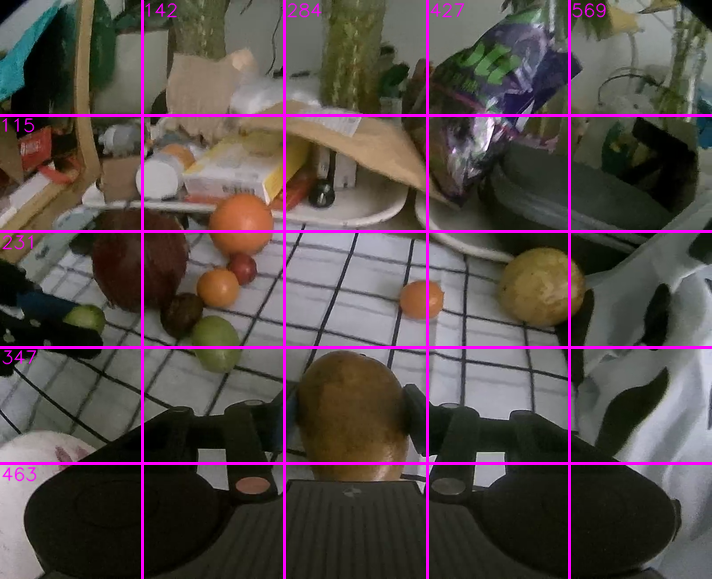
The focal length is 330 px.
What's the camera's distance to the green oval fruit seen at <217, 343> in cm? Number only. 17.9
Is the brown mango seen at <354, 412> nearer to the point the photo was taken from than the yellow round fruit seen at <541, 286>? yes
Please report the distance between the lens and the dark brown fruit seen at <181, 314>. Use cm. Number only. 19.7
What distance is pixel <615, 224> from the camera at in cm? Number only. 18.5
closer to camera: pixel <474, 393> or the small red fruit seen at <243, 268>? pixel <474, 393>
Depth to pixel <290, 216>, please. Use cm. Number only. 27.8
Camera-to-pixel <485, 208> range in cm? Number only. 26.5
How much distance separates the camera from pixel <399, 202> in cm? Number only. 28.8
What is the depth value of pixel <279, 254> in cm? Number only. 26.3
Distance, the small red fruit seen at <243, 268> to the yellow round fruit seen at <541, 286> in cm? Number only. 20.4
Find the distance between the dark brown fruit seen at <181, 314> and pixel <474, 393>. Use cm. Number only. 18.9
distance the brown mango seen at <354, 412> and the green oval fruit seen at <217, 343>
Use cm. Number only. 9.9
